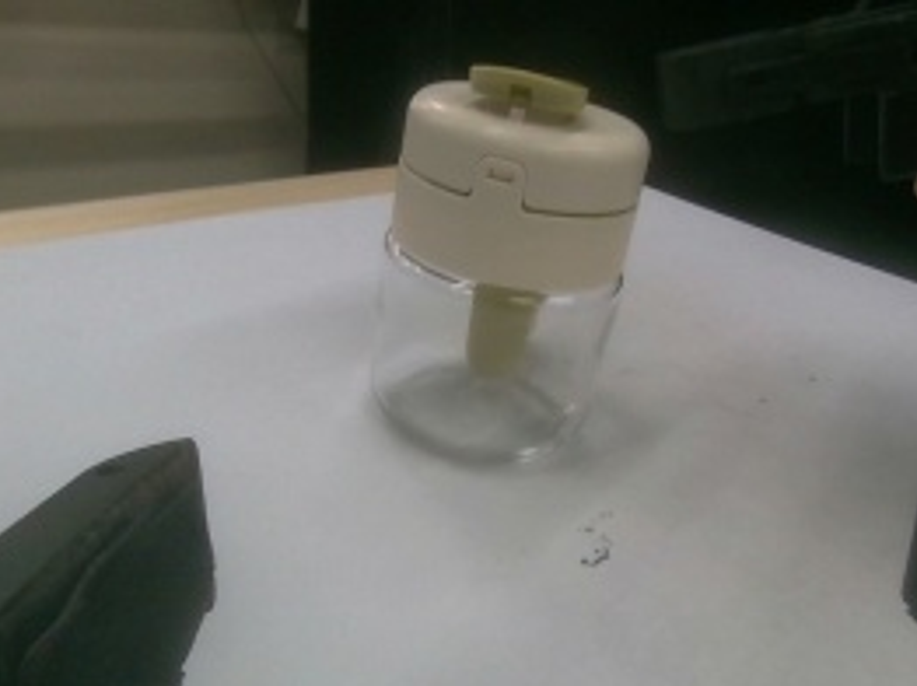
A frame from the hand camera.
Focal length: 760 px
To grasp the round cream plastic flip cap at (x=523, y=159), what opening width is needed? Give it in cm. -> Roughly 7.2 cm.
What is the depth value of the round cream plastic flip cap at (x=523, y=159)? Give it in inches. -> Depth: 8.4 in.
